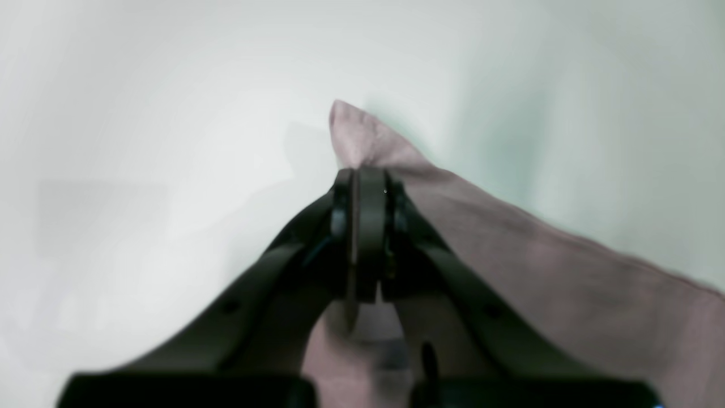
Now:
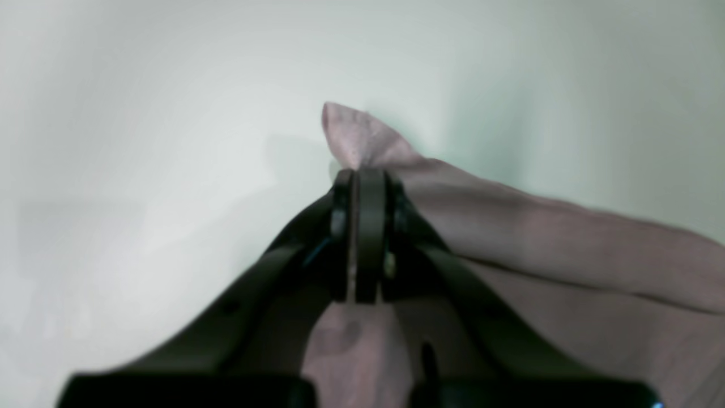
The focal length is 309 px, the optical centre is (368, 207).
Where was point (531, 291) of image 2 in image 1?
hidden
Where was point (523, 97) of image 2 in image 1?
[540, 136]
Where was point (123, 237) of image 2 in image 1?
[110, 309]
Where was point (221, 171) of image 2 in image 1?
[212, 234]
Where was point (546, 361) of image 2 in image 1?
on the gripper
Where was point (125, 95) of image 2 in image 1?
[110, 158]
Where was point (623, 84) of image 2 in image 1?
[652, 114]
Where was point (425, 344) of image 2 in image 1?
on the gripper
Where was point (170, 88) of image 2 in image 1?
[157, 148]
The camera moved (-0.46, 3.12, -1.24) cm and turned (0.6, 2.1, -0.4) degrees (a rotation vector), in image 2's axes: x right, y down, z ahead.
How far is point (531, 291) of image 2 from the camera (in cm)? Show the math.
In image 1: hidden, so can't triangulate
Depth ≈ 17.9 cm
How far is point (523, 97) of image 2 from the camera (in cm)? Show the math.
In image 1: (540, 136)
Lens distortion: small
With the camera's turn undone = (540, 136) rotated by (-0.6, -2.1, 0.4) degrees = (526, 142)
Parallax in y = 142 - 97 = 45 px
Pixels from centre = 142 - 207 = -65 px
Depth = (focal length × move down - pixels from centre × move ahead) / parallax = (309 × 3.12 - (-65) × (-1.24)) / 45 = (964.08 - 80.6) / 45 = 883.48 / 45 = 19.6 cm
